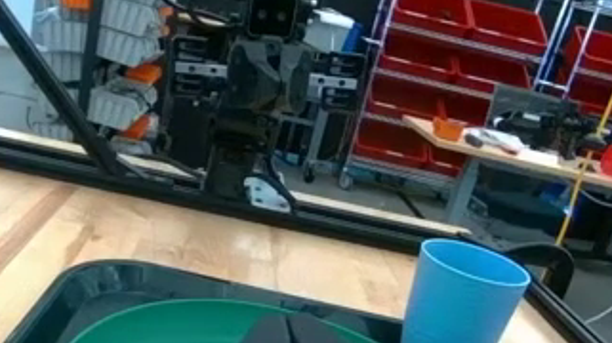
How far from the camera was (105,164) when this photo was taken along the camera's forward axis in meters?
0.717

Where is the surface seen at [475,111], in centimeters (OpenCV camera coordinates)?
(101.8, -35.6, 401.1)

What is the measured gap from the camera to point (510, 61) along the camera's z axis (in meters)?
3.999

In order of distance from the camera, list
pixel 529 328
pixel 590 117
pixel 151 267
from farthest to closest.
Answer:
pixel 590 117, pixel 529 328, pixel 151 267

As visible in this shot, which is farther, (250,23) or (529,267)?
(529,267)

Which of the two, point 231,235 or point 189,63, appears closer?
point 189,63

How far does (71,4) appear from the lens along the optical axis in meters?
2.602

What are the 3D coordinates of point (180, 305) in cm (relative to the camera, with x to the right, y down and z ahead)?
(-8.4, 8.9, 39.6)

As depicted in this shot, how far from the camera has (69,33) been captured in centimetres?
264.5

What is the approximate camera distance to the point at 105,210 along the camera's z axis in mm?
652

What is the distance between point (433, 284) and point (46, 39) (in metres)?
2.669

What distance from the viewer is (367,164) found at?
13.645 ft

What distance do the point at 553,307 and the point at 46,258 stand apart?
0.520 m

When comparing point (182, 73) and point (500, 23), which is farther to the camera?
point (500, 23)

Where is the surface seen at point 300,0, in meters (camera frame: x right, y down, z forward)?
(-0.008, -0.153, 0.580)

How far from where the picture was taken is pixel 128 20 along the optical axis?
2.695m

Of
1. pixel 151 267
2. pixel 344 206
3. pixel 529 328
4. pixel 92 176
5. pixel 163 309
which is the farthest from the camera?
pixel 344 206

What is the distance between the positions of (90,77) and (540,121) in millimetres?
1960

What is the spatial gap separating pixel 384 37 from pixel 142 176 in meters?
3.353

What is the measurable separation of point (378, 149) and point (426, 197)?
486 mm

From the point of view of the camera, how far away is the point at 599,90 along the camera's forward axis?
13.191ft

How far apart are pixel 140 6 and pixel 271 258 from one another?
230.6cm

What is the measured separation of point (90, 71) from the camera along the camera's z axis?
2.736 m
